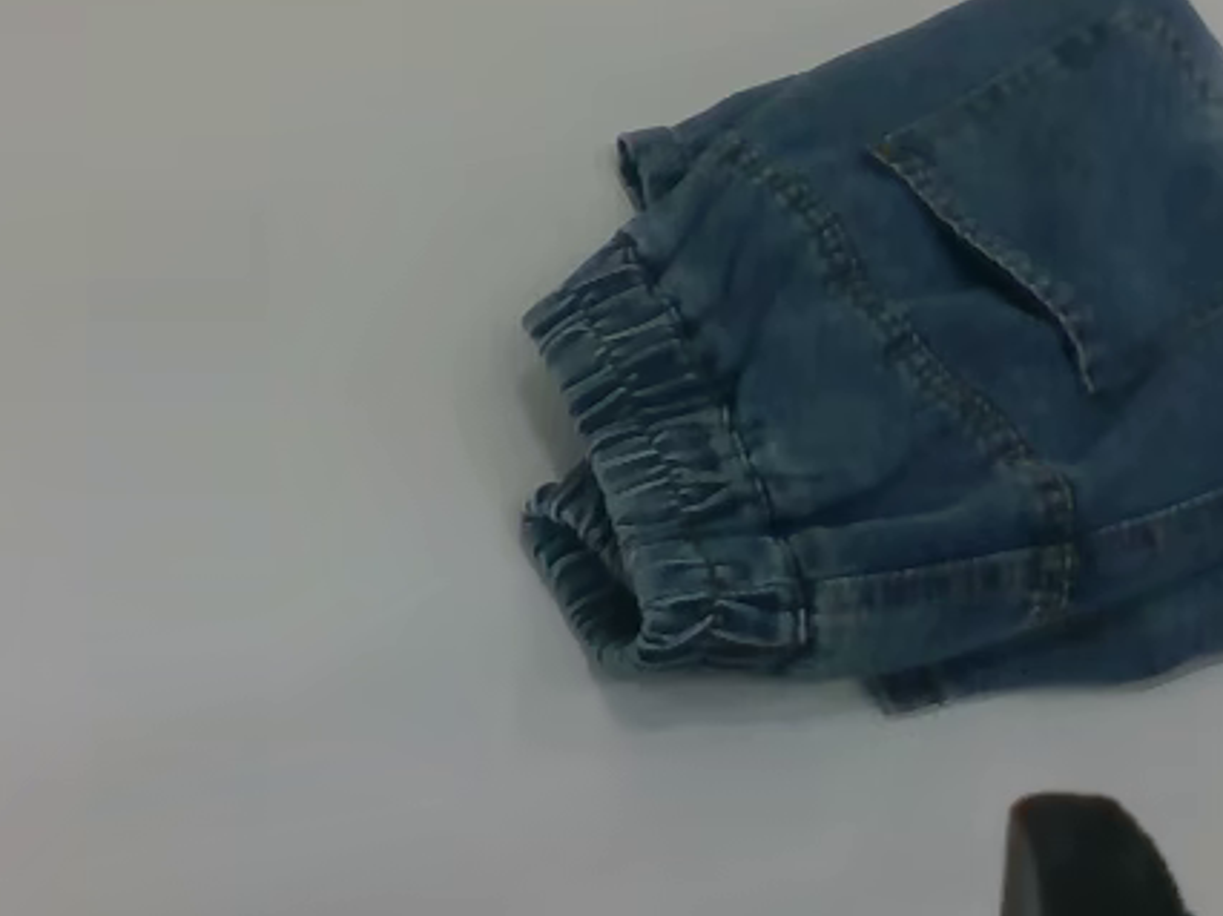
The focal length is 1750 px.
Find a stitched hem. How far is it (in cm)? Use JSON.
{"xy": [658, 555], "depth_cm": 47.6}
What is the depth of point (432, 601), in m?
0.503
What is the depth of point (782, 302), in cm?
52.4
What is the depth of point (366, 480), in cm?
52.6
